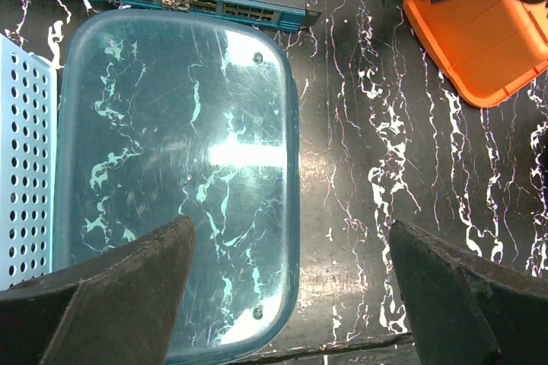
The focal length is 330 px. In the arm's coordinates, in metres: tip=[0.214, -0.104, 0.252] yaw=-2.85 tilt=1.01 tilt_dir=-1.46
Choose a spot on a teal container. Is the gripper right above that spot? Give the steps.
Teal container: pixel (170, 137)
Going straight down, the gripper lands at: (234, 222)
Offset right in the picture ≈ -0.073 m
Offset up in the picture ≈ 0.093 m
Picture right, in the arm's axes = (cos(yaw), sin(yaw)) = (cos(-2.85), sin(-2.85)) = (-0.958, -0.287)
Picture up, in the arm's axes = (-sin(yaw), cos(yaw)) = (0.287, -0.958)
Move = offset right × picture right + offset up × picture up = -0.073 × (-0.958, -0.287) + 0.093 × (0.287, -0.958) = (0.097, -0.068) m
Goal = tip + move = (0.214, -0.104) + (0.097, -0.068) = (0.311, -0.172) m
Distance to move = √(0.097² + (-0.068)²) = 0.118 m
Lined up (within 0.02 m)? 0.118 ≥ 0.02, so no
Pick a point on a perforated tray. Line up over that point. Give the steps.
Perforated tray: pixel (14, 152)
Going straight down, the gripper lands at: (234, 222)
Offset right in the picture ≈ -0.190 m
Offset up in the picture ≈ 0.056 m
Picture right, in the arm's axes = (cos(yaw), sin(yaw)) = (cos(-2.85), sin(-2.85)) = (-0.958, -0.287)
Picture up, in the arm's axes = (-sin(yaw), cos(yaw)) = (0.287, -0.958)
Move = offset right × picture right + offset up × picture up = -0.190 × (-0.958, -0.287) + 0.056 × (0.287, -0.958) = (0.198, 0.001) m
Goal = tip + move = (0.214, -0.104) + (0.198, 0.001) = (0.412, -0.103) m
Distance to move = √(0.198² + 0.001²) = 0.198 m
Lined up already (within 0.02 m)? 0.198 ≥ 0.02, so no
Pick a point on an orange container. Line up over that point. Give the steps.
Orange container: pixel (496, 46)
Going straight down, the gripper lands at: (234, 222)
Offset right in the picture ≈ 0.297 m
Offset up in the picture ≈ 0.214 m
Picture right, in the arm's axes = (cos(yaw), sin(yaw)) = (cos(-2.85), sin(-2.85)) = (-0.958, -0.287)
Picture up, in the arm's axes = (-sin(yaw), cos(yaw)) = (0.287, -0.958)
Move = offset right × picture right + offset up × picture up = 0.297 × (-0.958, -0.287) + 0.214 × (0.287, -0.958) = (-0.223, -0.290) m
Goal = tip + move = (0.214, -0.104) + (-0.223, -0.290) = (-0.009, -0.394) m
Distance to move = √((-0.223)² + (-0.290)²) = 0.366 m
Lined up already (within 0.02 m)? 0.366 ≥ 0.02, so no
